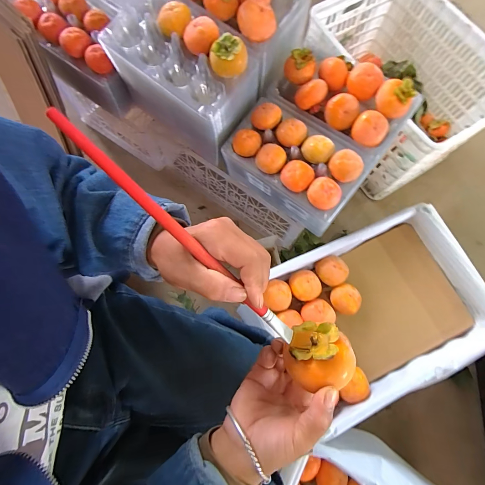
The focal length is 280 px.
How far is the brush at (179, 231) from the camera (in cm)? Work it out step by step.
Edge pixels: (48, 109), (291, 340)
Real span parallel to the image plane: about 26.9 cm
Span in the image = sqrt((291 - 48)^2 + (340 - 109)^2) = 335 px
Distance from the camera = focal length * real span / span in the image = 280 * 26.9 / 335 = 22.5 cm
